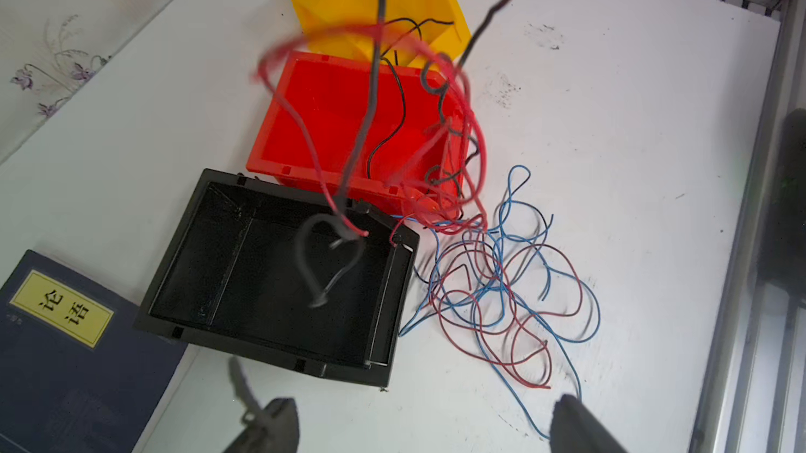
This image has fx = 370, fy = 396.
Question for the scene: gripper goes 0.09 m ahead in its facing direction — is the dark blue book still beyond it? Yes
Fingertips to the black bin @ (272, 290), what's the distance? ~0.278 m
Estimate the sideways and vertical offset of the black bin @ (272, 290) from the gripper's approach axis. 0.140 m to the left, then 0.127 m down
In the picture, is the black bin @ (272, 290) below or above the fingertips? Above
